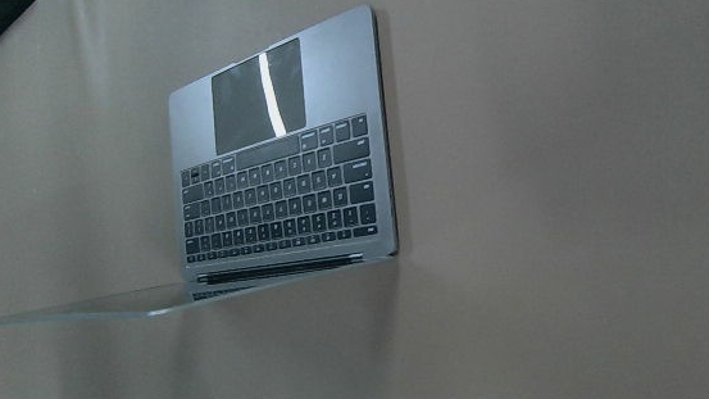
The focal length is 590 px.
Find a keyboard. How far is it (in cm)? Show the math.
Location: (296, 190)
Opposite edges: (268, 143), (286, 249)
Size in pixels = √((286 - 268)² + (249 - 143)²) = 108 px
Real size ≈ 10.3 cm
Depth = focal length × real size / size in pixels = 590 × 10.3 / 108 = 56.3 cm
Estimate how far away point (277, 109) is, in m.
0.557
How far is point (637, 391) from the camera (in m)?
0.365
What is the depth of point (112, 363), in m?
0.759
